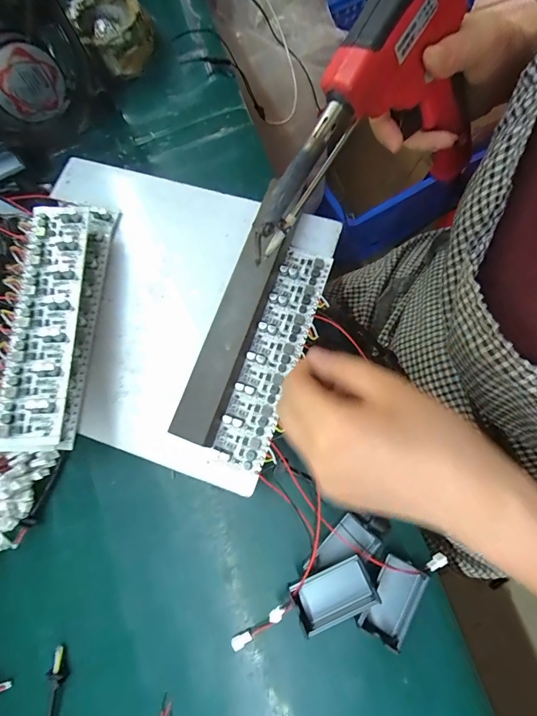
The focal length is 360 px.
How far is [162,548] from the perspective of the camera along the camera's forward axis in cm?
27.6

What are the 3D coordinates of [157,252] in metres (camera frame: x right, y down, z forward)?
(-0.096, -0.093, 0.314)

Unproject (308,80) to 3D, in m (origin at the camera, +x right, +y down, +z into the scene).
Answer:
(0.076, -0.522, 0.669)

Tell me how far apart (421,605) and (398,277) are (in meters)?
0.320

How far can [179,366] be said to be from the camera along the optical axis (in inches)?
11.28

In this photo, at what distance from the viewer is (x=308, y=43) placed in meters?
0.650

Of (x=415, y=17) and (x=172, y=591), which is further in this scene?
(x=172, y=591)

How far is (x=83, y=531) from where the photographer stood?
28.3 cm

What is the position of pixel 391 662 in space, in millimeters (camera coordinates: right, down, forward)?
(81, 200, 236)

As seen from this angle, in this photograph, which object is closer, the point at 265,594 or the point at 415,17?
the point at 415,17

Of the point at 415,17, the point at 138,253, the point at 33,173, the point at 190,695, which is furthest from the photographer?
the point at 33,173

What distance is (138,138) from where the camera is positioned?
0.367m

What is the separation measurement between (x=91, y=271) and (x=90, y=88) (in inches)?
8.42

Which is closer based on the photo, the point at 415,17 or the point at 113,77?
the point at 415,17

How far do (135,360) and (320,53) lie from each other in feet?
2.364

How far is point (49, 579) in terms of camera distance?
0.277 metres

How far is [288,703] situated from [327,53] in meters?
0.923

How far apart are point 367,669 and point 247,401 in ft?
0.643

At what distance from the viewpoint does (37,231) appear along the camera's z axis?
0.262 m

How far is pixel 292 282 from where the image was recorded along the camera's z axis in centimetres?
27.5

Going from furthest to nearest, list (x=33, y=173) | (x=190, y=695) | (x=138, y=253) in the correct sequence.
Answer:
(x=33, y=173), (x=138, y=253), (x=190, y=695)

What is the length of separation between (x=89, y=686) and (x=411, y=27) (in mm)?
459

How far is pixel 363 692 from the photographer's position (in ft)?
0.779
